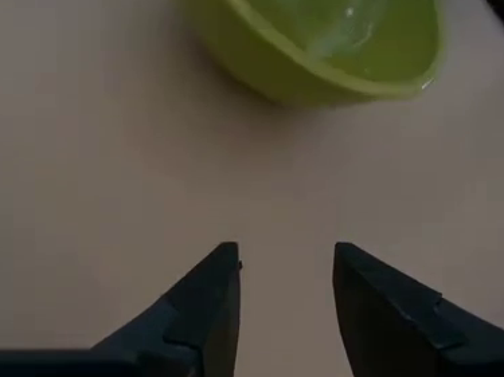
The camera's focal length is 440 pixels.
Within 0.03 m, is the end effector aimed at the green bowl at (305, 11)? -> no
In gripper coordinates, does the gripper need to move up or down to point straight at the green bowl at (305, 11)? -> up
